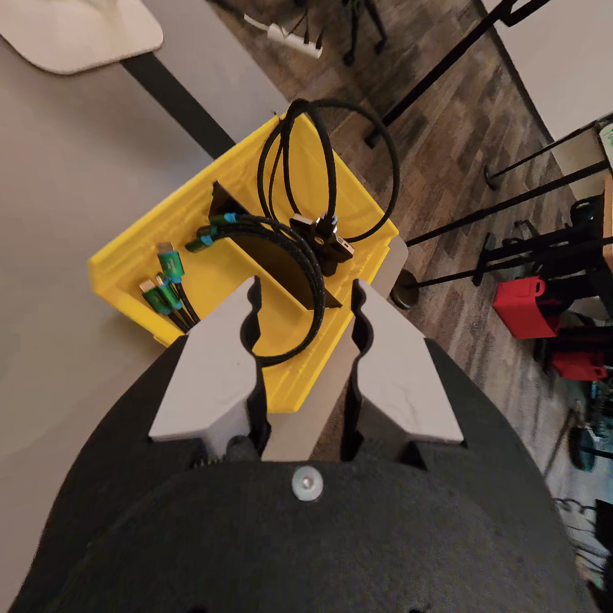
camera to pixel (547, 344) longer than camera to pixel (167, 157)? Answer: Yes.
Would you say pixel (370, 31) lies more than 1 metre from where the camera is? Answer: Yes.
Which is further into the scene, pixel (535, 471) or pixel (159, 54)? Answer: pixel (159, 54)
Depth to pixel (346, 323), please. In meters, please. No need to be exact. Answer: 0.30
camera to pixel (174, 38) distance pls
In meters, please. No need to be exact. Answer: 0.35
